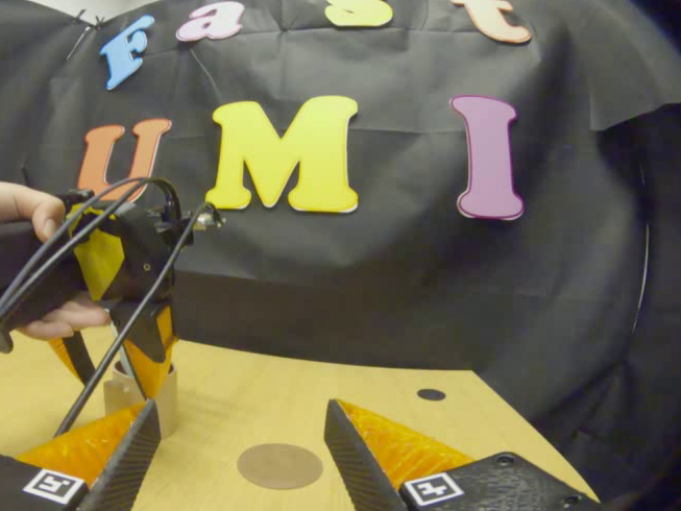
Q: What's farther from the viewpoint: the surface at column 4, row 420 or the surface at column 359, row 441?
A: the surface at column 4, row 420
Q: Figure out whether the surface at column 245, row 350 or the surface at column 52, row 473 is nearer the camera.
A: the surface at column 52, row 473
Q: What's the range from the camera to the surface at column 157, row 122?
A: 29.5 in
